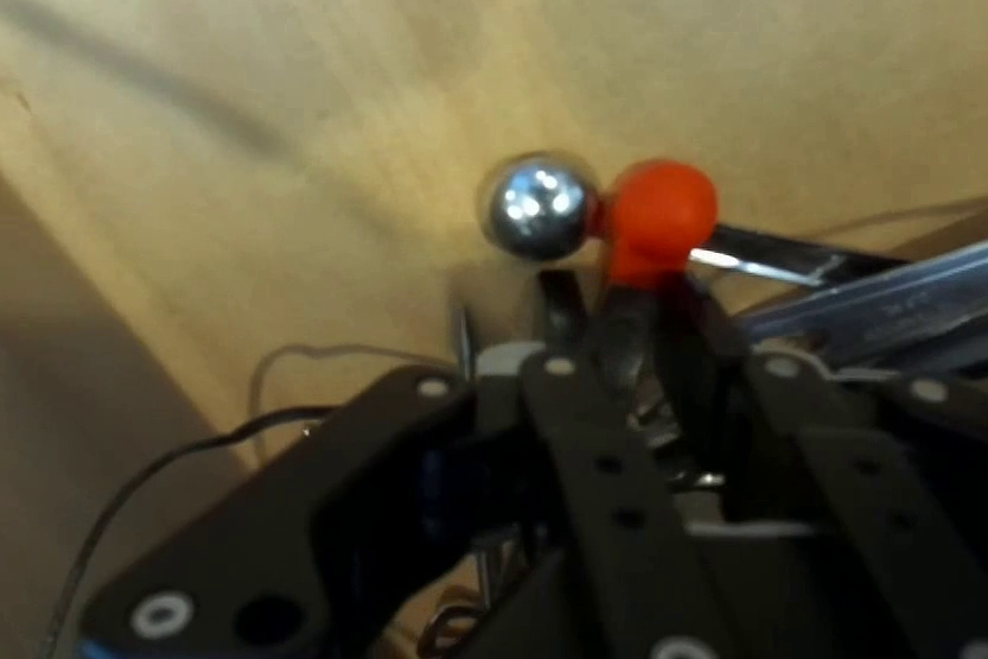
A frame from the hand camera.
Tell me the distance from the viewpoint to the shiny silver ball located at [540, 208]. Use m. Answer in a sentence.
The range from the camera to the shiny silver ball located at [540, 208] is 0.162 m.
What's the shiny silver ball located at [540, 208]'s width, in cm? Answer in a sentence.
Edge to edge, the shiny silver ball located at [540, 208] spans 2.1 cm.
